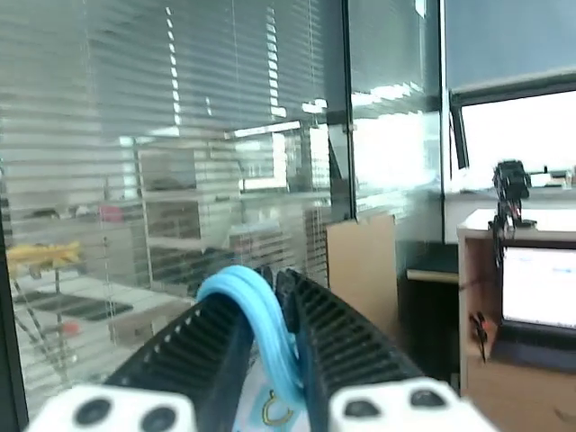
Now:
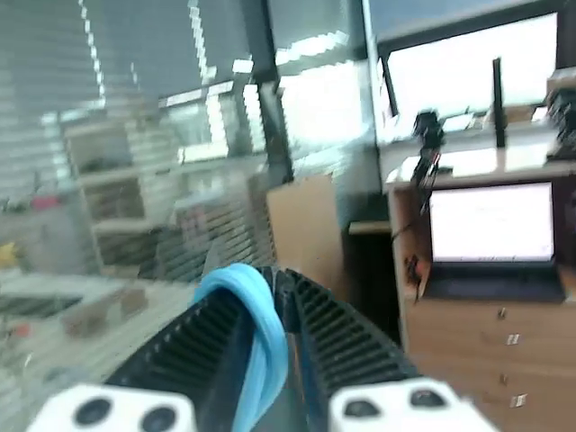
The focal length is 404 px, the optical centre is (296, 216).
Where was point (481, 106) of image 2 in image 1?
[562, 167]
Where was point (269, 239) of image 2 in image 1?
[324, 275]
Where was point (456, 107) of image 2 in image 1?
[533, 165]
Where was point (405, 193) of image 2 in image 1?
[476, 243]
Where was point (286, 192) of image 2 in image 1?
[346, 228]
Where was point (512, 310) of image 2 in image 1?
out of view
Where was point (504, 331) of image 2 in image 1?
out of view
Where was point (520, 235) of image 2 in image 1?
out of view
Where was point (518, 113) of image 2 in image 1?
out of view
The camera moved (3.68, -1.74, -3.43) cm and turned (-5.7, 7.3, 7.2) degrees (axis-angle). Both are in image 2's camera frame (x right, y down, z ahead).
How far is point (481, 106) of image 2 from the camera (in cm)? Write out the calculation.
Same point in image 1: (562, 167)
Lens distortion: small
Without the rotation = (562, 167) rotated by (5.7, -7.3, -7.2) degrees = (488, 102)
Shift in x = 488 - 481 = 7 px, too small to triangulate
Depth ~ 232.0 cm
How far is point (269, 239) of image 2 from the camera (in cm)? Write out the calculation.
Same point in image 1: (324, 275)
Lens distortion: small
Without the rotation = (324, 275) rotated by (5.7, -7.3, -7.2) degrees = (277, 234)
Shift in x = 277 - 269 = 8 px, too small to triangulate
Depth ~ 133.6 cm
